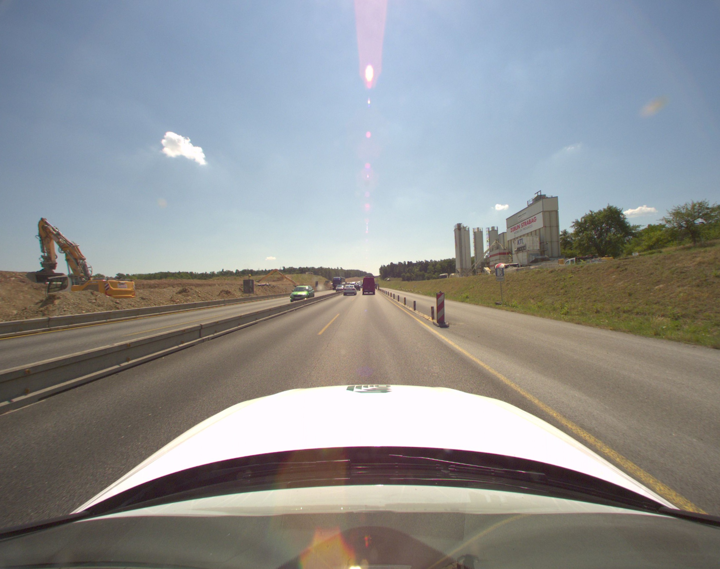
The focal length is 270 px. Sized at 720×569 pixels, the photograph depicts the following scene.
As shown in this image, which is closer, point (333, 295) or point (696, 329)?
point (696, 329)

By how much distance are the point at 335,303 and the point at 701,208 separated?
55.8 metres

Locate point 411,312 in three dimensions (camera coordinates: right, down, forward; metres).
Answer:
(2.51, 1.58, 14.54)

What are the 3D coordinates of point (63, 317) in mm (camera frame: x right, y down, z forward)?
(-11545, 1317, 10324)

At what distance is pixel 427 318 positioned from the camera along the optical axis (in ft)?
38.8

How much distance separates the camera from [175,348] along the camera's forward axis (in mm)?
6355

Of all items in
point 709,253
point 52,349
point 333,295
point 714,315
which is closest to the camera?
point 52,349

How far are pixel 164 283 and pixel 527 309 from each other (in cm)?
6269

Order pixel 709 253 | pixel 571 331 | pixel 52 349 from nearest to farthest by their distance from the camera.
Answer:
1. pixel 52 349
2. pixel 571 331
3. pixel 709 253

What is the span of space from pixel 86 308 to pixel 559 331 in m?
24.0

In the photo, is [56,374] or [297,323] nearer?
[56,374]

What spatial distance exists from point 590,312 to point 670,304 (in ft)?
9.33

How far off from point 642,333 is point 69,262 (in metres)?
36.7

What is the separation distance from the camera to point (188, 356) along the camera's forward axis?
6.01m

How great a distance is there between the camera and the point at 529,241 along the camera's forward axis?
52930 millimetres

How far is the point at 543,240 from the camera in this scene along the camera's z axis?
54.6m

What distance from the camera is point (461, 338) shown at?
24.5 feet

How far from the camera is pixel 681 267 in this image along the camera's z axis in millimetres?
12498

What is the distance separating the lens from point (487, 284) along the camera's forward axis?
1170 inches

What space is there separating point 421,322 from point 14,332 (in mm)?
11612

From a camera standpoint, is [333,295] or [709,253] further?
[333,295]

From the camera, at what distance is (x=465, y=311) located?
48.5 ft

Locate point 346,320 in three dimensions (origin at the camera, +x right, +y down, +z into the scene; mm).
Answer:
(-819, 1606, 11685)
